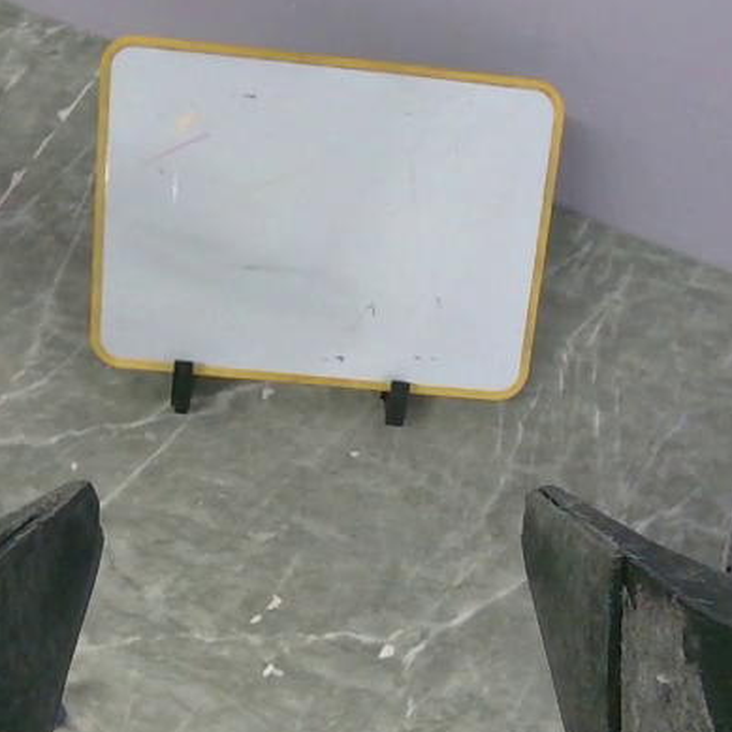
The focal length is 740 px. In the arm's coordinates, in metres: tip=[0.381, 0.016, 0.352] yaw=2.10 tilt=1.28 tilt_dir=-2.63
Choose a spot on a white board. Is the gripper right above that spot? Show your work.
White board: at (328, 221)
Where the gripper would land: (299, 648)
Offset right in the image ≈ 0.012 m
Offset up in the image ≈ 0.262 m
Image right, in the arm's axes = (cos(yaw), sin(yaw)) = (cos(2.10), sin(2.10)) = (-0.505, 0.863)
Image up, in the arm's axes = (-sin(yaw), cos(yaw)) = (-0.863, -0.505)
Move = offset right × image right + offset up × image up = 0.012 × (-0.505, 0.863) + 0.262 × (-0.863, -0.505) = (-0.232, -0.122) m
Goal = tip + move = (0.381, 0.016) + (-0.232, -0.122) = (0.149, -0.106) m
Distance to move = √((-0.232)² + (-0.122)²) = 0.262 m
Lined up (within 0.02 m)? 0.262 ≥ 0.02, so no
